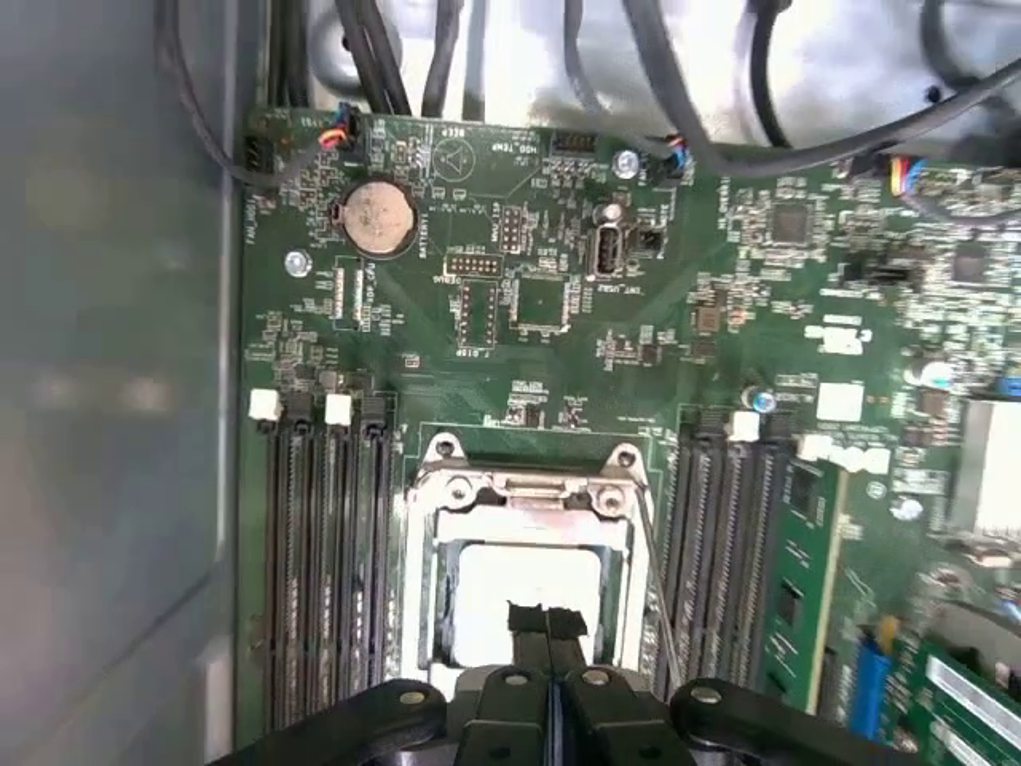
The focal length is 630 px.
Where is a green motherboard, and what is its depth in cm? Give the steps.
Location: (544, 299)
Edges: (241, 429), (964, 438)
Size in pixels = √((964 - 241)² + (438 - 429)²) = 723 px
Actual size ≈ 22.8 cm
Depth = focal length × actual size / size in pixels = 630 × 22.8 / 723 = 19.9 cm
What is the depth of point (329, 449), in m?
0.191
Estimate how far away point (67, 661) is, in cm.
12.0
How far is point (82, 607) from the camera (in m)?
0.123
